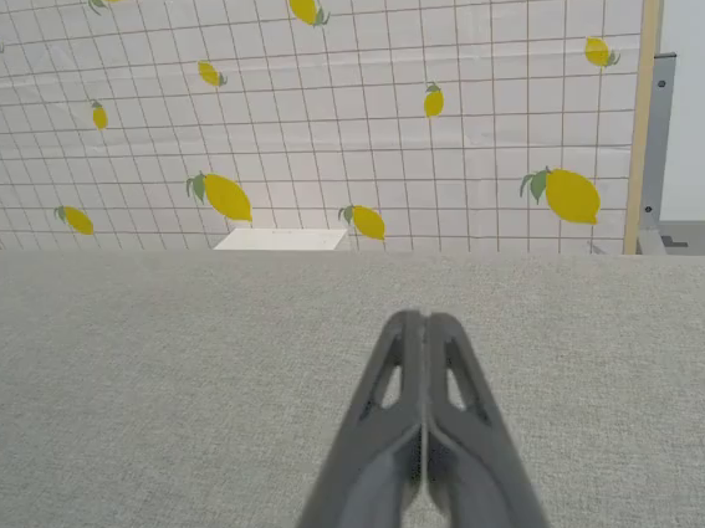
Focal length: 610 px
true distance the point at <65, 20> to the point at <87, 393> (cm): 86.0
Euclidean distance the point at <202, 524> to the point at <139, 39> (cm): 90.3
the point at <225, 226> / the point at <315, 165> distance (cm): 22.2
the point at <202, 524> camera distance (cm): 27.2
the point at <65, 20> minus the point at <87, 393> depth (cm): 65.6
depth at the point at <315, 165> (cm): 101.6
